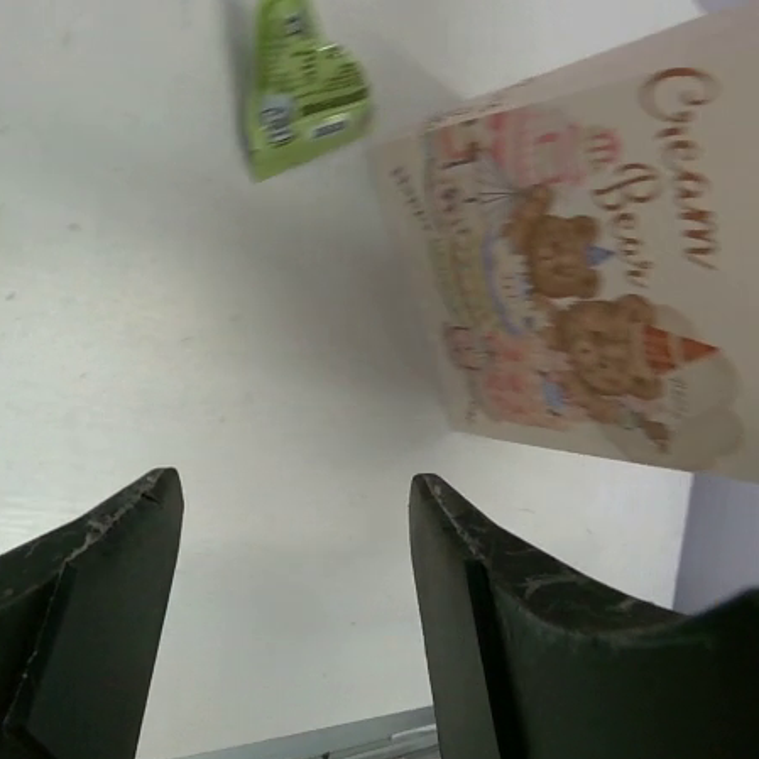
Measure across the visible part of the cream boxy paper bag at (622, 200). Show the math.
True size ≈ 21.4 cm
Edge pixels: (622, 48), (622, 458)
Apparent size = 458 − 48 = 410 px
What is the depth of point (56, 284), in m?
0.299
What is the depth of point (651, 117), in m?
0.285
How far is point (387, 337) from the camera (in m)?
0.437
